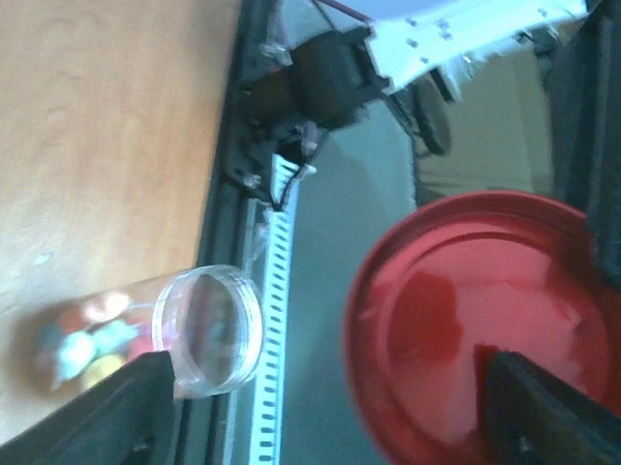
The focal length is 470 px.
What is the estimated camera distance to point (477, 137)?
1959 mm

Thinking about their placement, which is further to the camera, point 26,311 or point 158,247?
point 158,247

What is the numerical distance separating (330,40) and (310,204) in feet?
0.712

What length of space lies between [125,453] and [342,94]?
0.376 metres

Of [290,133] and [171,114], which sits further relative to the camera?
[290,133]

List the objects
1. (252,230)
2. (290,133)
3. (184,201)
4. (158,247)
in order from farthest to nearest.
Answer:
(290,133) > (252,230) > (184,201) > (158,247)

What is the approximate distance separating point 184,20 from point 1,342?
0.324m

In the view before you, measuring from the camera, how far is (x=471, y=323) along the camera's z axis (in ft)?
0.320

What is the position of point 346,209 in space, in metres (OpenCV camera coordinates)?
(0.050, -0.033, 0.650)

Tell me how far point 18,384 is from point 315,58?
32.3 centimetres

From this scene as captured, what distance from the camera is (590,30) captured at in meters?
0.123

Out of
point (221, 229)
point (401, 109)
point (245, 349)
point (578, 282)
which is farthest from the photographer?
point (401, 109)

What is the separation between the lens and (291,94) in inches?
17.30

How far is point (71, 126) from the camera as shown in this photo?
1.039ft

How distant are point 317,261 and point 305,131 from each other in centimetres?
15.5

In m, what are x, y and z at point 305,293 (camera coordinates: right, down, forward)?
(-0.005, 0.067, 0.518)

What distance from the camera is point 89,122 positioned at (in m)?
0.329

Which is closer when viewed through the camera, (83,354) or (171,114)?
(83,354)

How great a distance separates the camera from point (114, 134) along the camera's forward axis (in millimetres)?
346

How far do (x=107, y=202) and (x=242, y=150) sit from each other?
16.3 centimetres

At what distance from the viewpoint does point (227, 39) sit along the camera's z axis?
49.6 cm

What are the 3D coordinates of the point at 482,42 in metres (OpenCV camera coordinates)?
(0.153, -0.169, 0.398)

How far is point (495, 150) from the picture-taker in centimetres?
193.1
